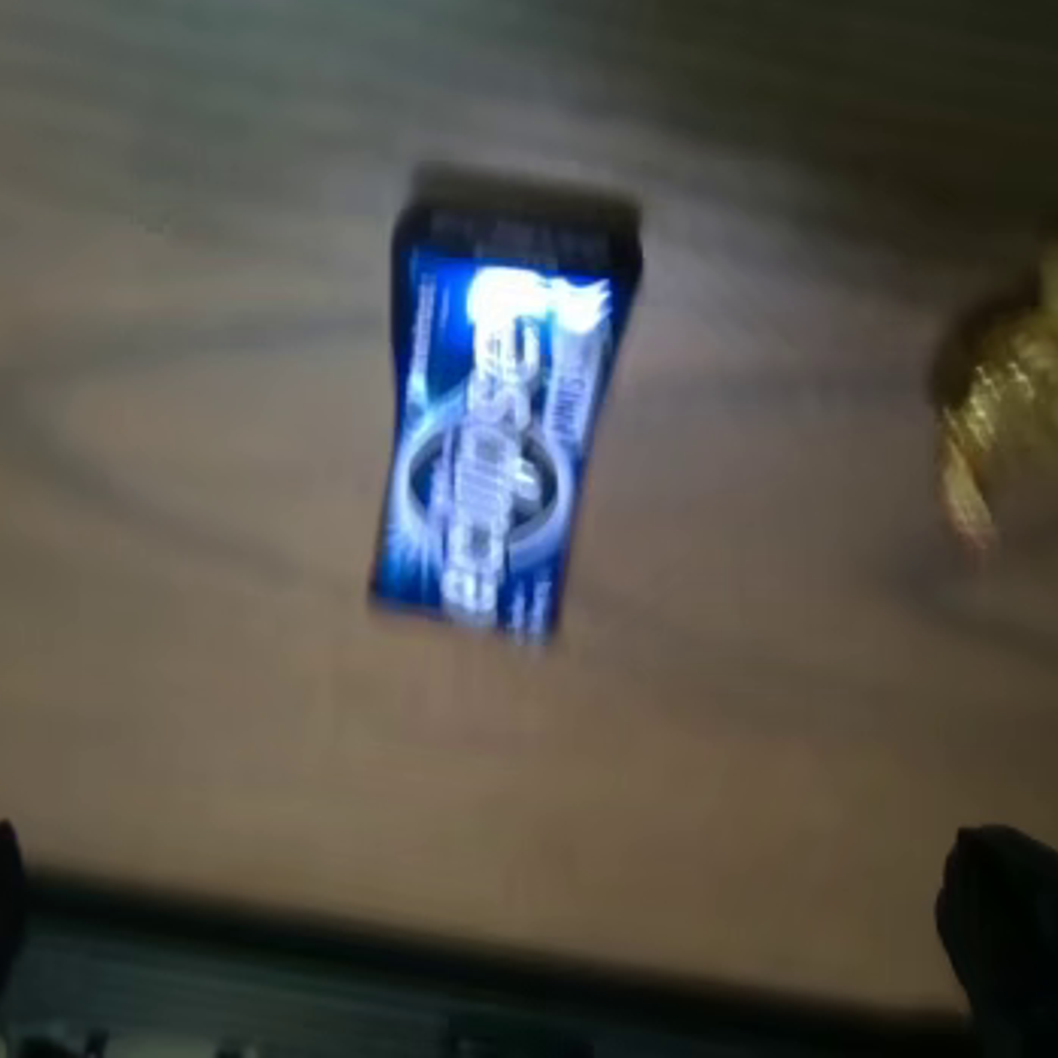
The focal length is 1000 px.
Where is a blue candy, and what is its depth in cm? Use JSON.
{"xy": [498, 422], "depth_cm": 16.7}
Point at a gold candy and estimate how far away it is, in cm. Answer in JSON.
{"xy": [1032, 389], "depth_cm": 17.0}
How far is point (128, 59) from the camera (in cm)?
16.2
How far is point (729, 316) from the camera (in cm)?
17.9
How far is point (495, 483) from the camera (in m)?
0.174
